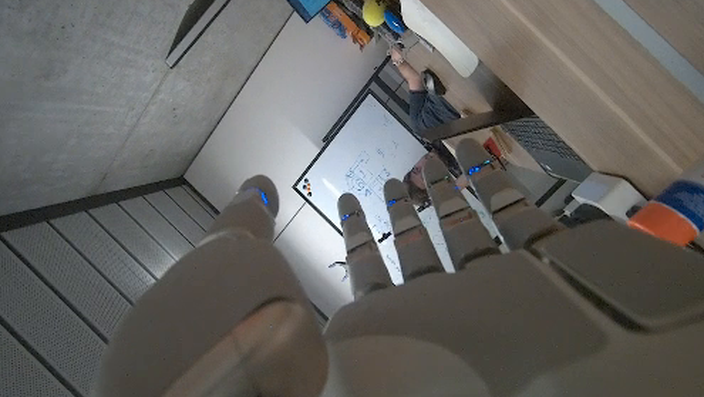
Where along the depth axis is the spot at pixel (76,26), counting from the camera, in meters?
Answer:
1.1
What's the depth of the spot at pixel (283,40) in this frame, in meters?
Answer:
2.3
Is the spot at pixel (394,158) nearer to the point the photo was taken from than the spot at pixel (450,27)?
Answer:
No
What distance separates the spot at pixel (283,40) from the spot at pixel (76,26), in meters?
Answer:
1.4
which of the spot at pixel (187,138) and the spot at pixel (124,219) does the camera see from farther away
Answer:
spot at pixel (187,138)
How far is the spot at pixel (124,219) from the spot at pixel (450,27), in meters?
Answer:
2.0
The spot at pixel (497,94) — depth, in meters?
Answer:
0.7
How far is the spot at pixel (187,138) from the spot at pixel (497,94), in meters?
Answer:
2.1
